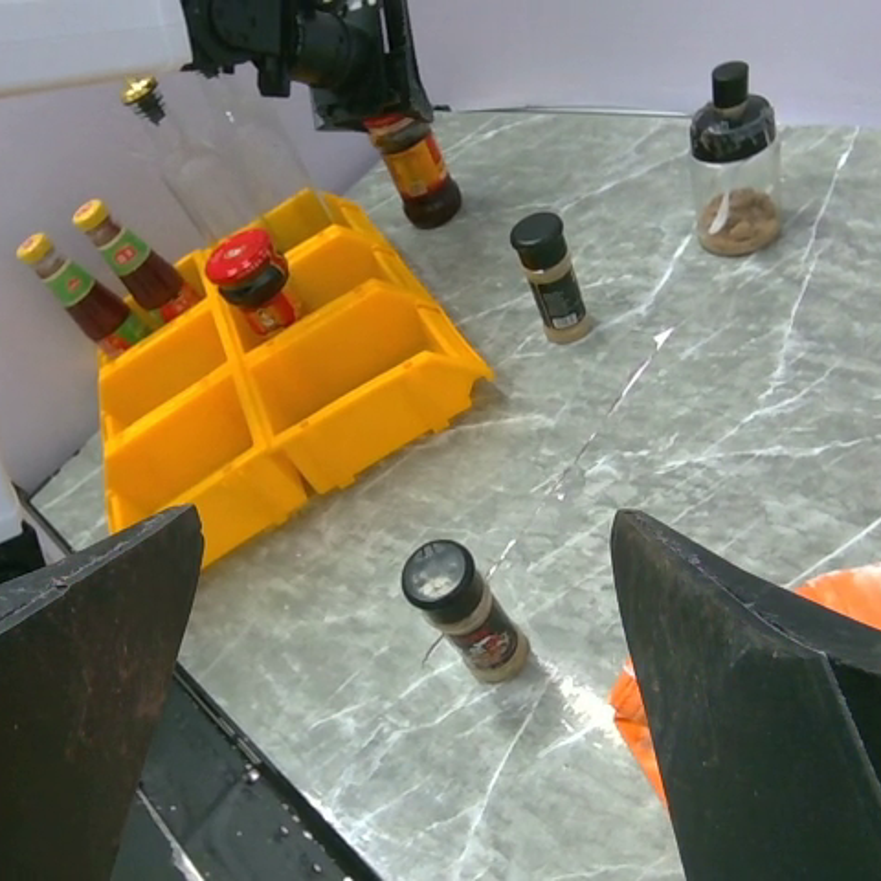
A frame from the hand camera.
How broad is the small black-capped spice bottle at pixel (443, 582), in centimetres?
About 3.4 centimetres, judging by the image.
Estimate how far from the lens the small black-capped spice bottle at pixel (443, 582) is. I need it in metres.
It's about 0.373 metres away.
